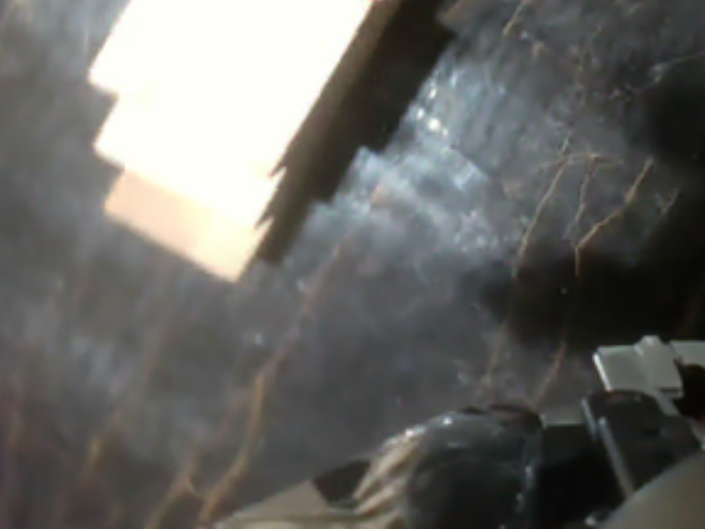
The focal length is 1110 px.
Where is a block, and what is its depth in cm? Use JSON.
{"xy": [160, 216], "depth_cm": 35.6}
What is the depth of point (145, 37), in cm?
30.6
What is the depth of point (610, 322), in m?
0.410
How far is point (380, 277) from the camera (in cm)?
40.8
